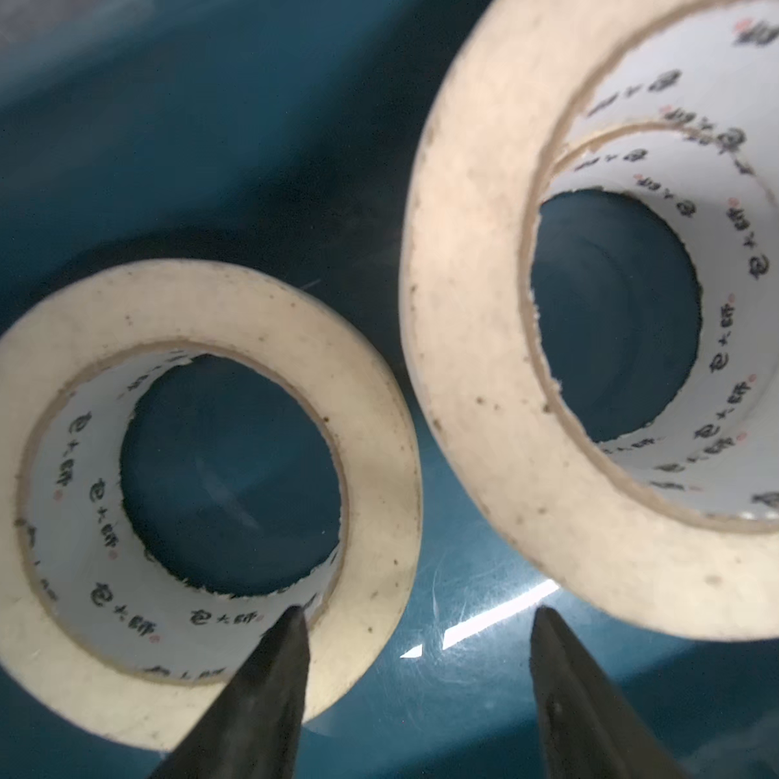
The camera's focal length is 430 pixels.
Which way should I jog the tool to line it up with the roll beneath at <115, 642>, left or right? Hmm, left.
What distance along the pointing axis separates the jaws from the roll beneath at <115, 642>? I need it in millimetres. 11 mm.
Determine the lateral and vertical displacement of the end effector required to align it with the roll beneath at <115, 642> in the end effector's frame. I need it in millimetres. You'd move 79 mm left and 20 mm down.
